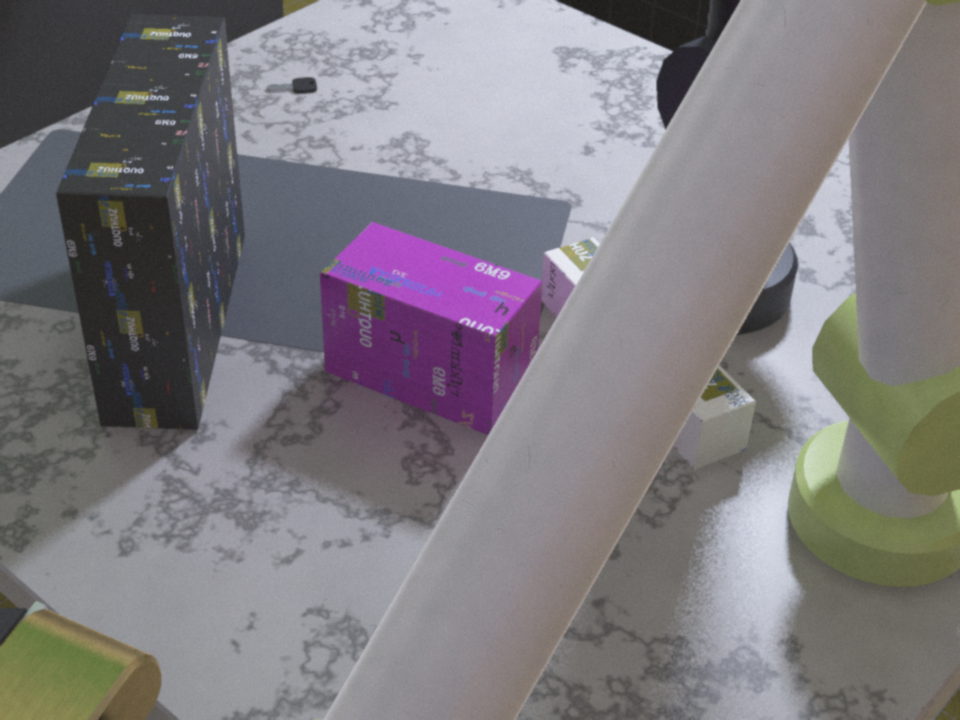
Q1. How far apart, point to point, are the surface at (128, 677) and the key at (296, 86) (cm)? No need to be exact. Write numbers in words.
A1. Sixty-eight centimetres

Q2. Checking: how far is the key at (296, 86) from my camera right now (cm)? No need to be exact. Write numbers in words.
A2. One hundred nineteen centimetres

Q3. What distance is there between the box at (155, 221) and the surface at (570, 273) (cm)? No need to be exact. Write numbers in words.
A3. Twenty-eight centimetres

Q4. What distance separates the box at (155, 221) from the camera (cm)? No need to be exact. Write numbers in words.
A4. Seventy-nine centimetres

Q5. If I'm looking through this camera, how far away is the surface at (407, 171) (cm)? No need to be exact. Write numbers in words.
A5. One hundred eleven centimetres

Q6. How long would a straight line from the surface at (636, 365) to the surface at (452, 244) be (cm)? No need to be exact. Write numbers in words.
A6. Fifty-two centimetres

